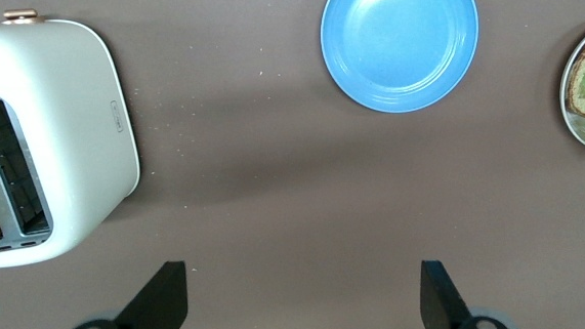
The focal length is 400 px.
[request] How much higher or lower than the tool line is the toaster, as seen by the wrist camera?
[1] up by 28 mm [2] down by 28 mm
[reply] [1]
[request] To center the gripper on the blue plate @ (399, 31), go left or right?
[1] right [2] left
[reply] [1]
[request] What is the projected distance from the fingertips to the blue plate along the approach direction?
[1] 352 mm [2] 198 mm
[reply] [1]
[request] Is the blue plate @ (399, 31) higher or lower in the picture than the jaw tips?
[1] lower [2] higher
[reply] [2]
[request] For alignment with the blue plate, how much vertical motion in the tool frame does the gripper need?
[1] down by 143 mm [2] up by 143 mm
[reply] [2]
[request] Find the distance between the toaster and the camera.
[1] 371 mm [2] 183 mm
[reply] [1]
